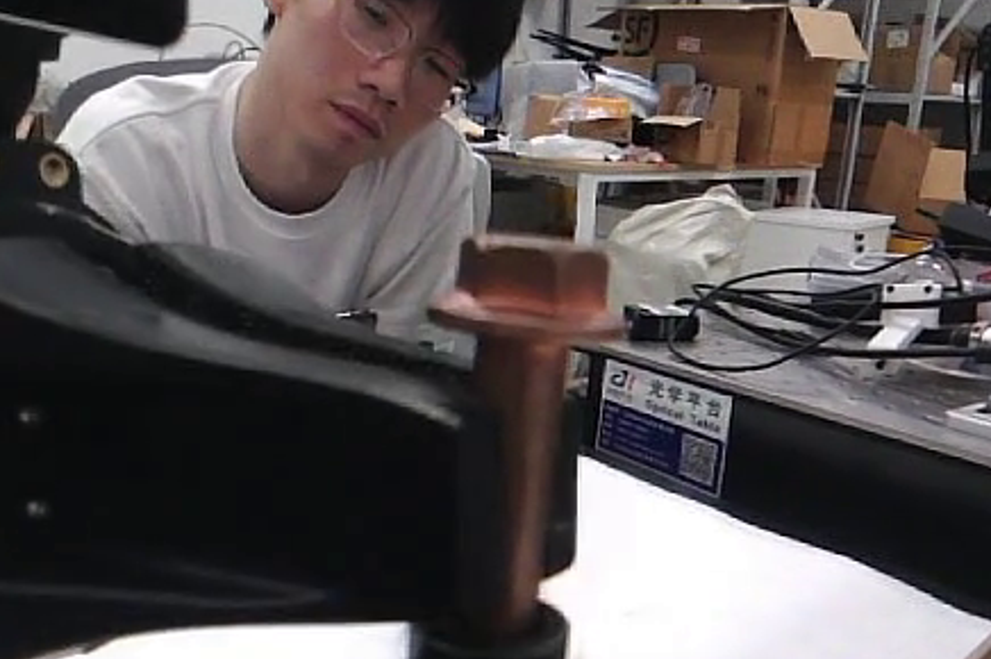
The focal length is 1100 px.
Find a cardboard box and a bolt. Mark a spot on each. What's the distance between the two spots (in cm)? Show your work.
Cardboard box: pixel (694, 135), depth: about 271.2 cm
Bolt: pixel (528, 294), depth: about 10.5 cm
Difference in the image plane: about 96.2 cm
Depth difference = 271.2 - 10.5 = 260.7 cm
Total distance = sqrt(difference in the image plane^2 + depth difference^2) = sqrt(96.2^2 + 260.7^2) = 277.9 cm
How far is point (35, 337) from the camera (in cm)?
11.7
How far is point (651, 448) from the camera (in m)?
0.741
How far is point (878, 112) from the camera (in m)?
3.354
